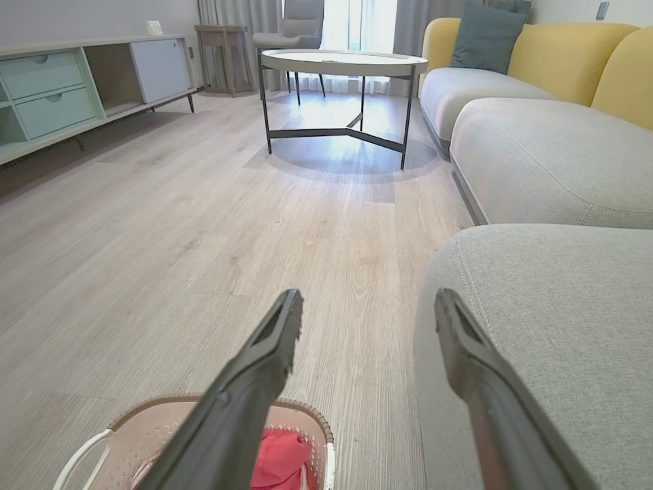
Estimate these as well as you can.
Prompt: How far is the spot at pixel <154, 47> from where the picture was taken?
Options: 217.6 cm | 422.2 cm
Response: 217.6 cm

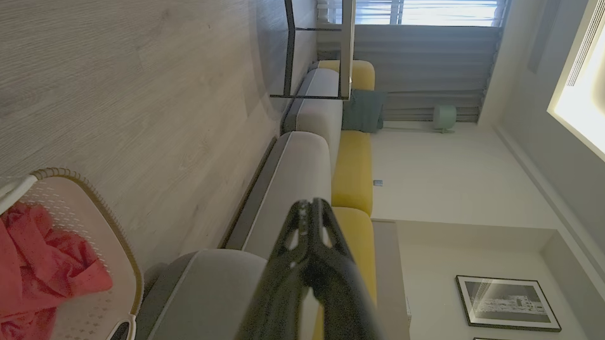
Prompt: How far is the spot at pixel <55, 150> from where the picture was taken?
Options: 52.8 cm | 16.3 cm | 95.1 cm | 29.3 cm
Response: 52.8 cm

